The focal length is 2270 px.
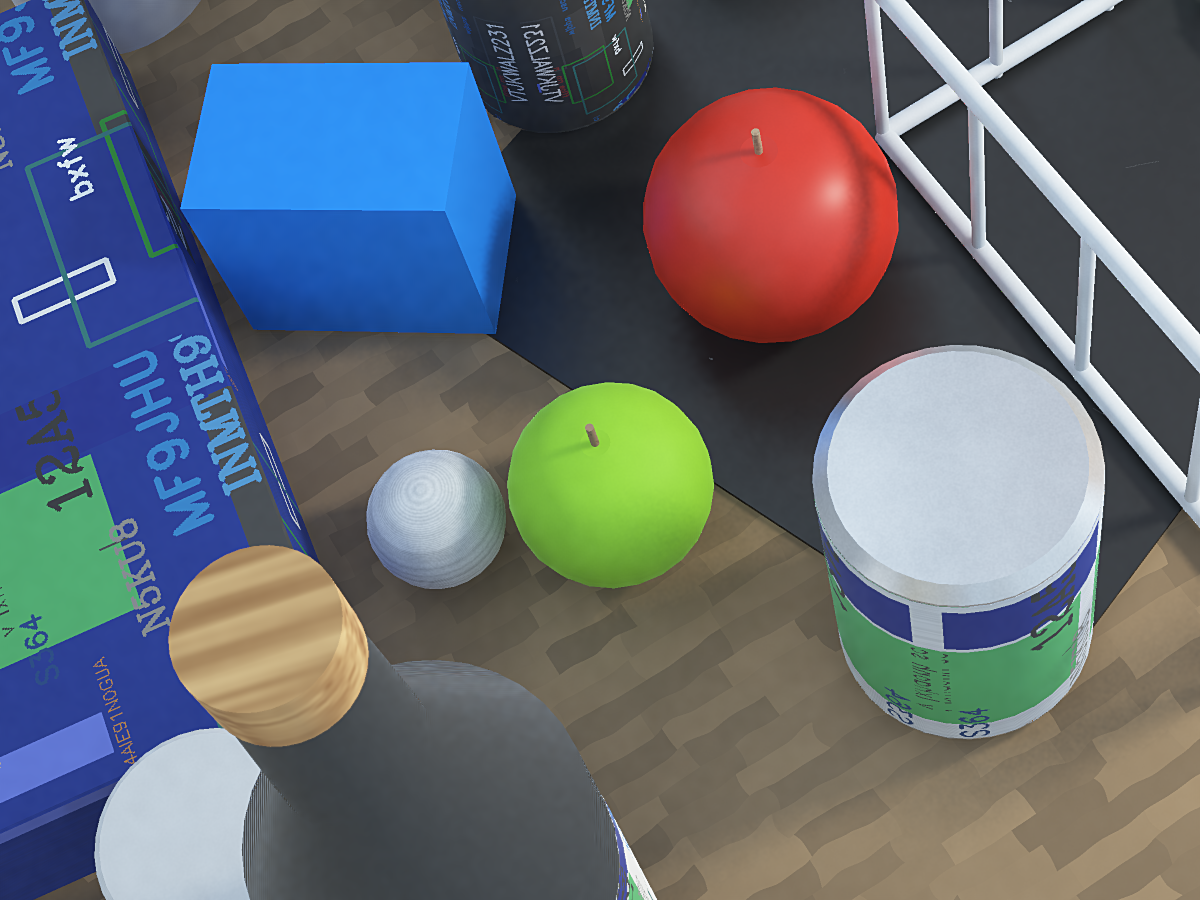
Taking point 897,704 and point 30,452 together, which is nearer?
point 897,704

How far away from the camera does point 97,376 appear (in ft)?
2.30

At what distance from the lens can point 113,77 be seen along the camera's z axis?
753 mm

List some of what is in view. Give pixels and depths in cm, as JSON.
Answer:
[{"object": "ball", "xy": [436, 519], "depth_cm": 67.5}, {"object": "block", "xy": [352, 196], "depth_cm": 68.6}]

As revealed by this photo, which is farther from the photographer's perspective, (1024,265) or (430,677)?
(1024,265)

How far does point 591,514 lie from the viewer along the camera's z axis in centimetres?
65.4

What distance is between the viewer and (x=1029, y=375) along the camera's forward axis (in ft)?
1.92

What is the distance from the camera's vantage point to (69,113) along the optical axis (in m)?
0.75

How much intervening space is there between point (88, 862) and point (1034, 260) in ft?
1.14

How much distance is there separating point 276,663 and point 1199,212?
1.444 ft

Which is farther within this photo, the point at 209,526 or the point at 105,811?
the point at 209,526

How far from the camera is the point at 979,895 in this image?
25.23 inches

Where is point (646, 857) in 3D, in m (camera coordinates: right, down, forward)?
(0.014, 0.119, 0.661)

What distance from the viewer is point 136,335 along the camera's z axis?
705 millimetres

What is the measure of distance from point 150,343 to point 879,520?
251 mm

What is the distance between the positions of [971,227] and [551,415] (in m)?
0.15

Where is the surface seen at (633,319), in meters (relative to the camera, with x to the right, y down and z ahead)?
(0.011, -0.043, 0.740)

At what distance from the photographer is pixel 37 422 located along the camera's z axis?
0.70 metres
